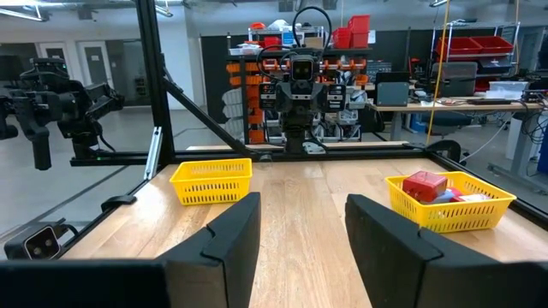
Input: Relative to my gripper, is the red block at column 425, row 185 on the left or the right?
Output: Right.
Input: how far is the red block at column 425, row 185 in front of gripper along the direction its pointing
(in m)
Output: Approx. 0.278 m.
